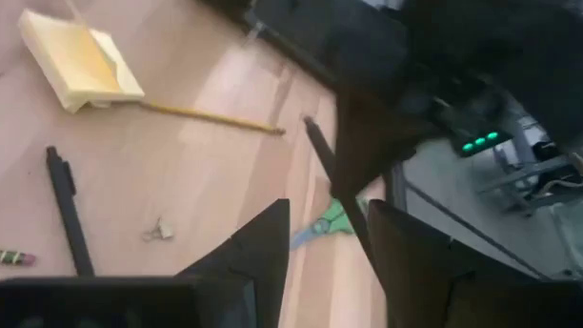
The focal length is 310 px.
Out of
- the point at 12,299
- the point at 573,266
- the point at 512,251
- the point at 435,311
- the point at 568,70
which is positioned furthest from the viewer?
the point at 573,266

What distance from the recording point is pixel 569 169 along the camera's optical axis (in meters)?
2.558

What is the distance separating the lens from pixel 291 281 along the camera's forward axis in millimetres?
341

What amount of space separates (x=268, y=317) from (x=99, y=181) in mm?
249

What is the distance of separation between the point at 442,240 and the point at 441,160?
2.914 meters

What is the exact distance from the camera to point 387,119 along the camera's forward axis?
14.7 cm

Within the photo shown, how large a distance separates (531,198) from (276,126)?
11.437 feet

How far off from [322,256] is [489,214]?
9.915ft

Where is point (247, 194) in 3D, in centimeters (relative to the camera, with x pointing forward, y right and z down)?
(35.4, -5.0, 3.4)

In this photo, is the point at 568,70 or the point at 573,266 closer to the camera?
the point at 568,70

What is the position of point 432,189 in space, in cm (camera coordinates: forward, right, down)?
(237.4, 109.1, 19.4)

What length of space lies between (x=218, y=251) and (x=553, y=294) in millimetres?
56

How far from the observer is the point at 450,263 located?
0.060m

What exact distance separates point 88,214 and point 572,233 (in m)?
4.886

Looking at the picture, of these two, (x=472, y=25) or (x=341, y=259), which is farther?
(x=341, y=259)

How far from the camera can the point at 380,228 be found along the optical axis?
0.086 metres

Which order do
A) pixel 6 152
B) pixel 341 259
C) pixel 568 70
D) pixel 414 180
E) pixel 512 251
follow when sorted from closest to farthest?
pixel 568 70 → pixel 6 152 → pixel 341 259 → pixel 414 180 → pixel 512 251

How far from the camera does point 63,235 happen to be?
235 millimetres

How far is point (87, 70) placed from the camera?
0.876 ft

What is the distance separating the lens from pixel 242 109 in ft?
1.326

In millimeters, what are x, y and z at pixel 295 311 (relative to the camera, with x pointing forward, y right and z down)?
(330, 5, 156)

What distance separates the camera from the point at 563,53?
0.358 ft

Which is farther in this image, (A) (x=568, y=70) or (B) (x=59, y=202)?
(B) (x=59, y=202)
